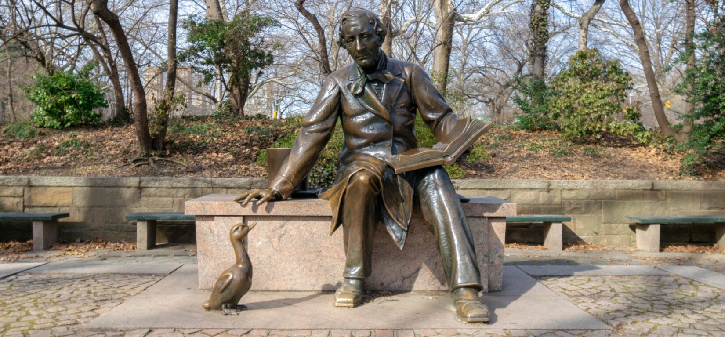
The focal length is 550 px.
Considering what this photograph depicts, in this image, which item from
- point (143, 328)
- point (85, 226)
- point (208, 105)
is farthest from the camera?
point (208, 105)

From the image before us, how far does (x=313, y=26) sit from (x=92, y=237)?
256 inches

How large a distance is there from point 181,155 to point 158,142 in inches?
17.7

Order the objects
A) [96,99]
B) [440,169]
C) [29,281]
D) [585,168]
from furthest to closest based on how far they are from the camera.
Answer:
1. [96,99]
2. [585,168]
3. [29,281]
4. [440,169]

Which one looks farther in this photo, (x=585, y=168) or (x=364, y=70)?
(x=585, y=168)

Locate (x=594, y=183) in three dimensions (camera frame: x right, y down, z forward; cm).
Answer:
(337, 22, 800)

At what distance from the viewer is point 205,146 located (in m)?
10.2

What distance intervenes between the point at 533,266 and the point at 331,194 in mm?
2449

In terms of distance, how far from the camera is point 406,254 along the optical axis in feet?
14.2

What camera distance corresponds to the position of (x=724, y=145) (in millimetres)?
9195

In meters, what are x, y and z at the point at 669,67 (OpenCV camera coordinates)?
(5.39, -1.77, 9.68)

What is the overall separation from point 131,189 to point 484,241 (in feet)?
17.9

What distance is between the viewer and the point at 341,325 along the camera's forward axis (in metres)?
3.36

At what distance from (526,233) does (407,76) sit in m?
4.56

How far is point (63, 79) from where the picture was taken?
36.9 feet

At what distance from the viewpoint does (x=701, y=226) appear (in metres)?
8.09

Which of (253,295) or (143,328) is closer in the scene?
(143,328)

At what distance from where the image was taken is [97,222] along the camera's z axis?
773cm

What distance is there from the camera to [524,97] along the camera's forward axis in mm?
15133

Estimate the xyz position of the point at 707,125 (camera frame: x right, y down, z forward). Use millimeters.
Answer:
(5704, -712, 9117)

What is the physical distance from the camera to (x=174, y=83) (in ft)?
33.3

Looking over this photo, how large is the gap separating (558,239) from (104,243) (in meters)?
6.23

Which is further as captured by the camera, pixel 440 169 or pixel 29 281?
pixel 29 281
